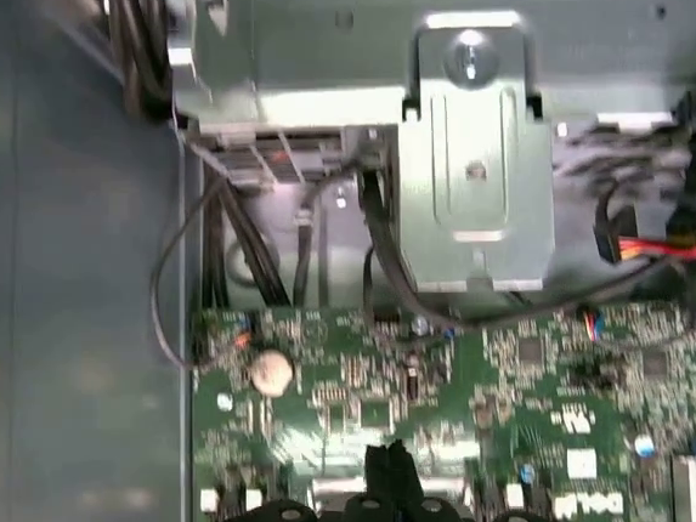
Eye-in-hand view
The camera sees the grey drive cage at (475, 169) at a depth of 14.9 cm.
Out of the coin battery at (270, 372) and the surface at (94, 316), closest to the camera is the surface at (94, 316).
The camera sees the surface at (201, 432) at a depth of 22.8 cm.
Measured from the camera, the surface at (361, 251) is 24.5 cm away.
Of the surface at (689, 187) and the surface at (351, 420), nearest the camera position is the surface at (689, 187).
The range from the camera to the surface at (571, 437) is 23.0 cm.
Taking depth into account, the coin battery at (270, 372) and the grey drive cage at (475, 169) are 13.3 cm apart.
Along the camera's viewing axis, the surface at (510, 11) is 14.8 cm out.
